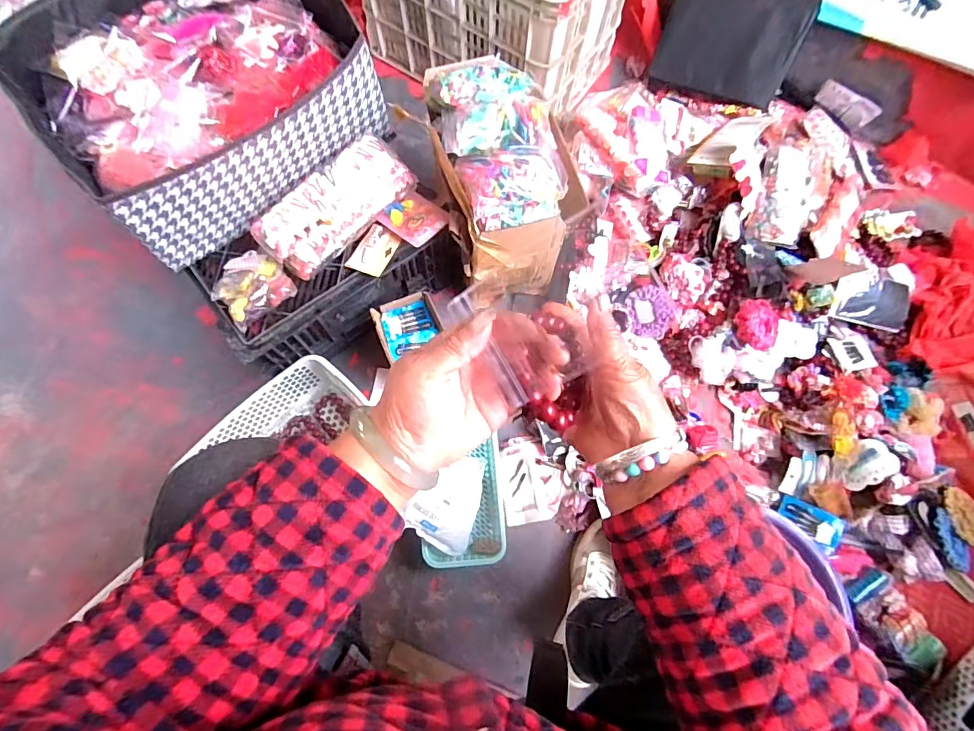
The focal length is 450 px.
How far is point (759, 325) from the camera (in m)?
0.803
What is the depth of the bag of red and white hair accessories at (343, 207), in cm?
65.6
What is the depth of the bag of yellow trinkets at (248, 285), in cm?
64.1
